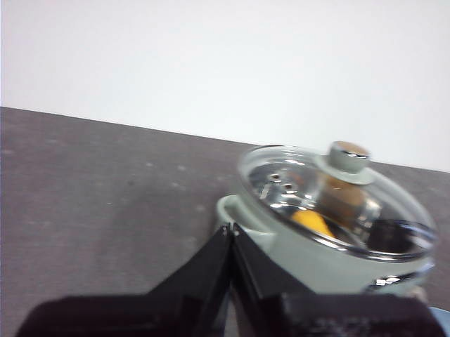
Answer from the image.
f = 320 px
The overall length of the lid at (341, 222) works out to 23.0cm.
